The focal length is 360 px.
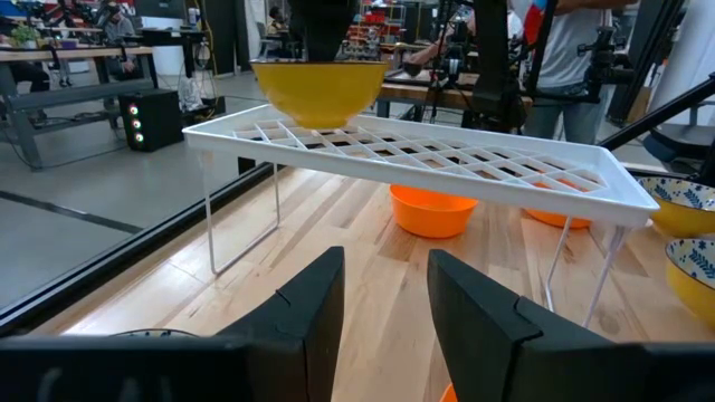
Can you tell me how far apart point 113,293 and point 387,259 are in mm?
281

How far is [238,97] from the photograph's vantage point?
12.323 ft

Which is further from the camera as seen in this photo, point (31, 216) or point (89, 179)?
point (89, 179)

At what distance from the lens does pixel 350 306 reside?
1.139 ft

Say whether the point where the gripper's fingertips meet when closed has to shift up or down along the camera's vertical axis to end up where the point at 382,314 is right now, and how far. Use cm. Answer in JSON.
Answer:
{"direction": "down", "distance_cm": 8.4}

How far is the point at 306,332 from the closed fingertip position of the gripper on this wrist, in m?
0.054

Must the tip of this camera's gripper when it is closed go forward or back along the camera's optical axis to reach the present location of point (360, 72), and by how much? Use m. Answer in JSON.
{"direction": "forward", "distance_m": 0.163}

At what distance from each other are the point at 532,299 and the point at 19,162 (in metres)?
3.834

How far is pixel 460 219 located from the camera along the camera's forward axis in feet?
1.487

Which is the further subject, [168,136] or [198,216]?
[168,136]

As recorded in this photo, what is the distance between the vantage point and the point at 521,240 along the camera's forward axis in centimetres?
47.3

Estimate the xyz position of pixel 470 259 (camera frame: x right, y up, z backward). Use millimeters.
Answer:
(131, -65, -428)

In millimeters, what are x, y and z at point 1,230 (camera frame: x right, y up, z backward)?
(-1972, -143, -1969)

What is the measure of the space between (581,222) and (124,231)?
2.224m

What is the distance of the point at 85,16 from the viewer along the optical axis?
2624 mm

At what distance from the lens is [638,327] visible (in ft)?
1.110

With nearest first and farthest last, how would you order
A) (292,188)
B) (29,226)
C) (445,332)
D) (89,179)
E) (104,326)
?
(445,332)
(104,326)
(292,188)
(29,226)
(89,179)

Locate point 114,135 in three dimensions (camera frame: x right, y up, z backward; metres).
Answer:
(-2.462, 0.691, -3.584)

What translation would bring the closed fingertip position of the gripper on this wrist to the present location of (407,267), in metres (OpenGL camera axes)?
(0.042, -0.052, -0.298)

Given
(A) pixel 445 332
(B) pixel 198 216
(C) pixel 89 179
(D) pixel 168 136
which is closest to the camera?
(A) pixel 445 332

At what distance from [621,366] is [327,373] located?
0.185 ft

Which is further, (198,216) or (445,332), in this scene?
(198,216)

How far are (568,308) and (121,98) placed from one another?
3540 millimetres

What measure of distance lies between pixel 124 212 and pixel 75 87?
4.848 feet

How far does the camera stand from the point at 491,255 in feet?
1.443

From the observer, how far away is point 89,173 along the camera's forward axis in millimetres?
2732

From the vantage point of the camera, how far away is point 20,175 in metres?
2.633
